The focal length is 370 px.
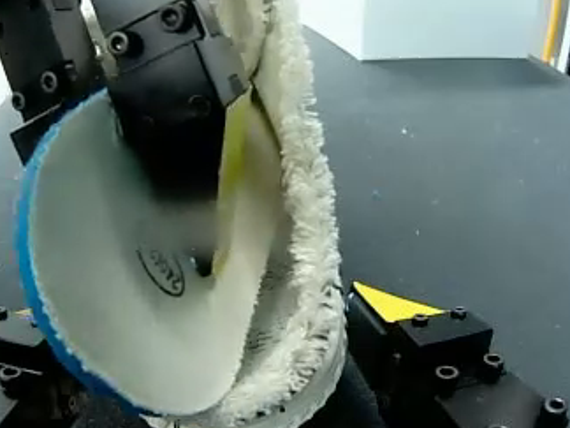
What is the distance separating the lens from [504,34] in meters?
0.375

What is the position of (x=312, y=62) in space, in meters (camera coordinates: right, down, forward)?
(0.029, -0.144, 0.337)

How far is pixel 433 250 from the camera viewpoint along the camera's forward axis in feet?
0.535

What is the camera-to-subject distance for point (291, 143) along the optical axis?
96mm

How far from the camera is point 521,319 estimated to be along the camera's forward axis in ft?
0.434

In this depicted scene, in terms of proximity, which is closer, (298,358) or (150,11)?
(150,11)

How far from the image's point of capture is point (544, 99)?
309 millimetres

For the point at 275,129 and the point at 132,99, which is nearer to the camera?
the point at 132,99

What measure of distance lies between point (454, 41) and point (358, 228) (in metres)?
0.318

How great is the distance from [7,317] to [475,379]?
0.358 ft

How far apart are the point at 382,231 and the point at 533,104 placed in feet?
0.852

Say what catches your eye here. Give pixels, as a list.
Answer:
- insole (116,289)

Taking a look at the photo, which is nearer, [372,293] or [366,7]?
[372,293]

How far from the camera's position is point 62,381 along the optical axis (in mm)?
70

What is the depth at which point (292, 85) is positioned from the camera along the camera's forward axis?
0.094m

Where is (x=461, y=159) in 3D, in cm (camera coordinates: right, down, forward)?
(11.5, -3.1, 22.0)

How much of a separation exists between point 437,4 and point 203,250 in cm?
37.8

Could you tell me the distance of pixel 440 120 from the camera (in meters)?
0.258
